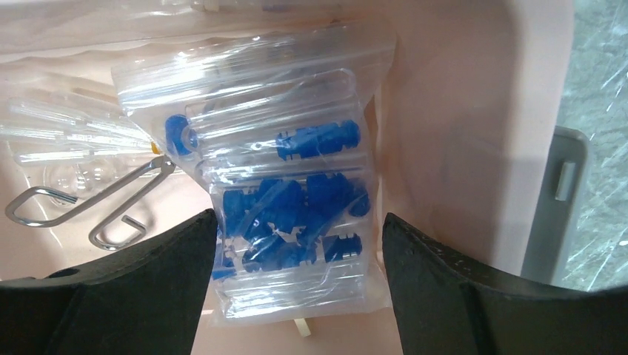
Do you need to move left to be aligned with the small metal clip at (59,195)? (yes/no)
Yes
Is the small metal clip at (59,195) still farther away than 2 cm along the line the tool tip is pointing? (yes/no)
Yes
